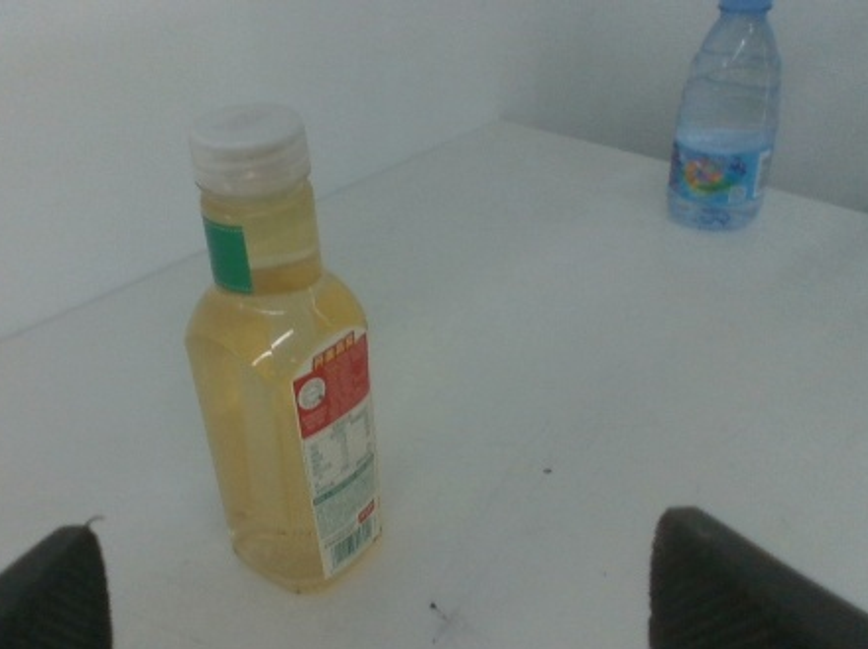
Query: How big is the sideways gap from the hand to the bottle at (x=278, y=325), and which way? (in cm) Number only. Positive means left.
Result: 2.9
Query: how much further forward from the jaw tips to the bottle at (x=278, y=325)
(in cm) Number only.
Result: 19.0
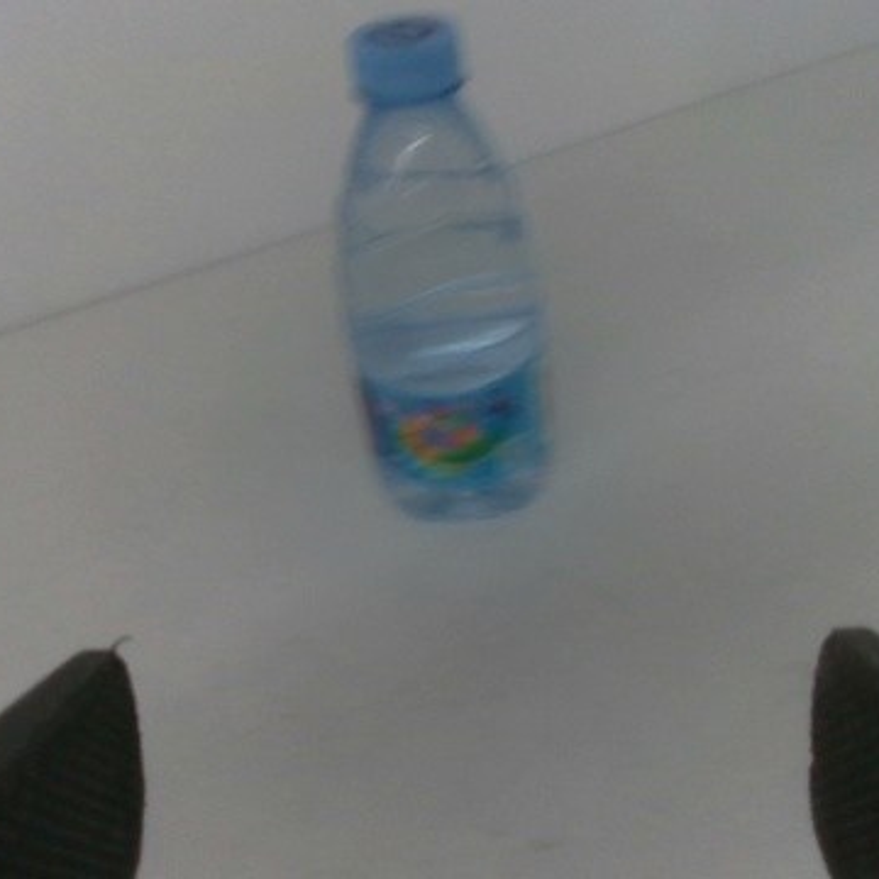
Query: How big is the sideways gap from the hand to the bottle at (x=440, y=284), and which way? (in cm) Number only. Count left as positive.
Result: 0.3
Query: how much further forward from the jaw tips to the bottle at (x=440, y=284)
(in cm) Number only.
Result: 22.2
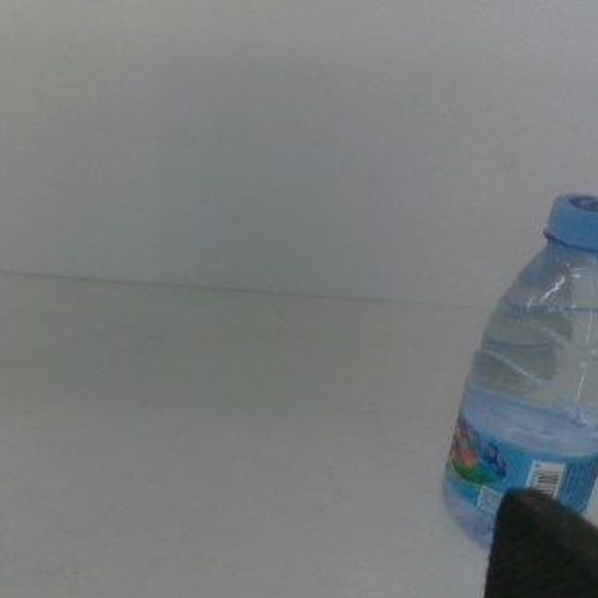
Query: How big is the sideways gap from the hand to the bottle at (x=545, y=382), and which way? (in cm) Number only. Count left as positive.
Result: -14.4
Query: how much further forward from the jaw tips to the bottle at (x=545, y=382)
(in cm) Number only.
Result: 22.8
